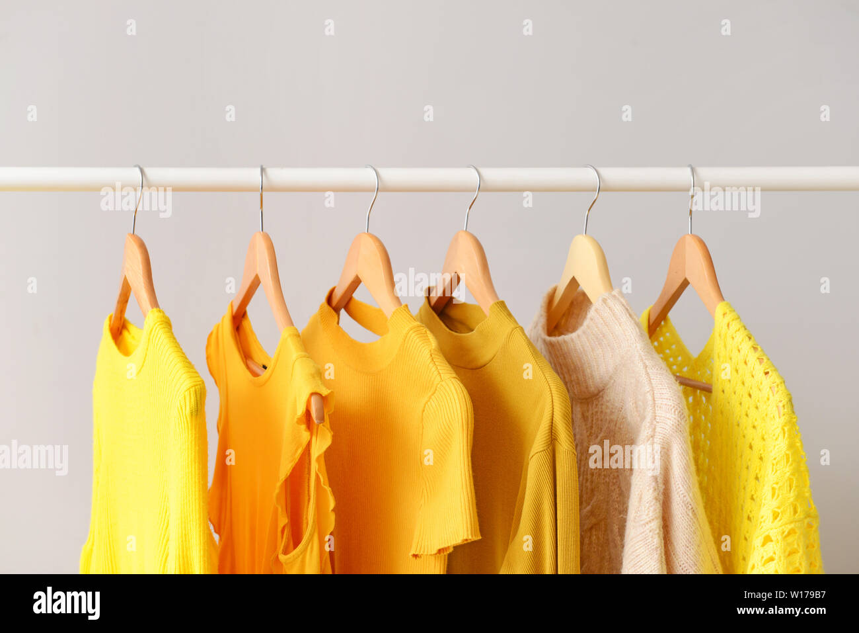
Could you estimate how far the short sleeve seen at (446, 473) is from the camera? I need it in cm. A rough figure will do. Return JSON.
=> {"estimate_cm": 111}
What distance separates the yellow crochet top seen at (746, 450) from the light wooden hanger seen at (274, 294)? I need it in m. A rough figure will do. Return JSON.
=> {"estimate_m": 0.49}
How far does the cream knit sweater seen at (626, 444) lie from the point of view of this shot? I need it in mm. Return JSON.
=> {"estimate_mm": 1174}
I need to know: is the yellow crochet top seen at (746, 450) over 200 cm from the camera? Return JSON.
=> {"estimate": false}
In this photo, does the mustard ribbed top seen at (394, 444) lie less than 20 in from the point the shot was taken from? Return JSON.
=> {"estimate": false}
